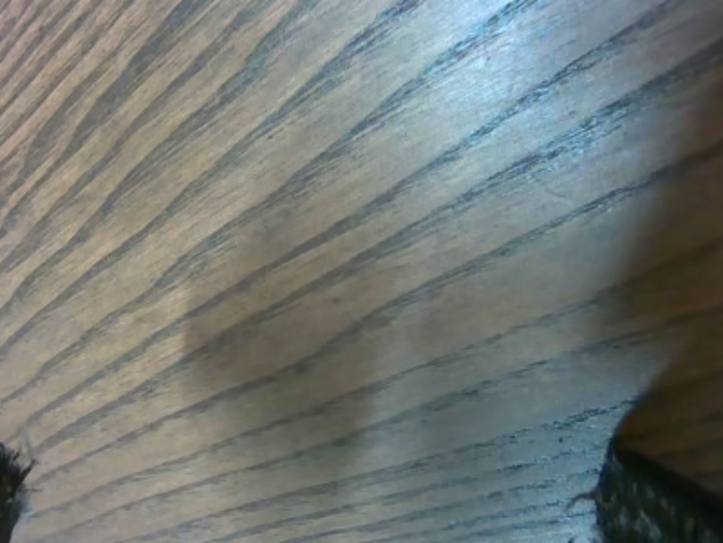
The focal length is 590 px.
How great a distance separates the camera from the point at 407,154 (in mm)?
95

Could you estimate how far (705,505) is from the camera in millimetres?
76

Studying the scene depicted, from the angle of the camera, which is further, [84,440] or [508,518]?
[84,440]

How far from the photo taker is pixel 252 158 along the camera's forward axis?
0.350ft

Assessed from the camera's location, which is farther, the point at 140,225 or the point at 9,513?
the point at 140,225

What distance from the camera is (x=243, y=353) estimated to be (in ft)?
0.403

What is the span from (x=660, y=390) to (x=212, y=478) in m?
0.099

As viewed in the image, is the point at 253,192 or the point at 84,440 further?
the point at 84,440

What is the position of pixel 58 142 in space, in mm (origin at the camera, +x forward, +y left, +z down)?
(125, 68, -29)

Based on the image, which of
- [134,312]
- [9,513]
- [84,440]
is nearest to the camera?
[9,513]

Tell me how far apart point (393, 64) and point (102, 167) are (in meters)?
0.069

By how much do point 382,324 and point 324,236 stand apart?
1.9cm

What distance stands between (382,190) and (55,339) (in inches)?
4.02

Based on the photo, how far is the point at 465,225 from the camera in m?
0.095

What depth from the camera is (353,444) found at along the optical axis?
4.67 inches

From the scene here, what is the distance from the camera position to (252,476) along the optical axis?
0.133 metres

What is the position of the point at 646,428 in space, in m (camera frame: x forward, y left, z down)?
(0.094, -0.044, 0.024)

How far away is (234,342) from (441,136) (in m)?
0.062

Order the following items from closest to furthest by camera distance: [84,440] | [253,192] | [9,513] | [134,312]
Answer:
[9,513] < [253,192] < [134,312] < [84,440]

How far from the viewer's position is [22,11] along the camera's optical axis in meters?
0.118

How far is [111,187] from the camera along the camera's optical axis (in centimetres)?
12.3

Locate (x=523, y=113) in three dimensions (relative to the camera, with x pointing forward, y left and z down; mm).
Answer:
(86, -23, -23)
